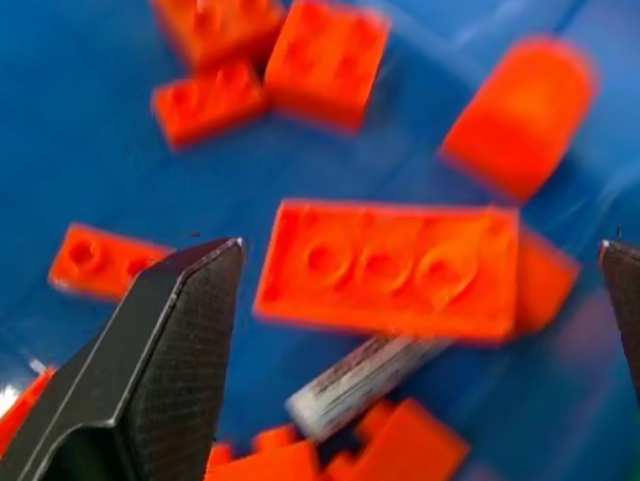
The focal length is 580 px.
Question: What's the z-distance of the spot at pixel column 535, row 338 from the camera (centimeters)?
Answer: 15.8

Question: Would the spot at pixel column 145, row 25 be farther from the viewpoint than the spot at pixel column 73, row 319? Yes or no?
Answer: yes

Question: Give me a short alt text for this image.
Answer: Orange toy bricks scattered on a shiny blue surface, with dark gripper jaws in the foreground.

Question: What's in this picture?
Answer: A gripper's two dark jaws are open over a blue surface with loose orange toy bricks, one lying upside down near the middle with a greyish-white stick-like piece next to it.

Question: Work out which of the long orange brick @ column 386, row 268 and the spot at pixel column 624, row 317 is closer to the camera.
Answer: spot at pixel column 624, row 317

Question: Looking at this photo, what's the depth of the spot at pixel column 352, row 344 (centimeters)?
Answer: 15.4

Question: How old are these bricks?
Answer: Can't tell their age from a photo.

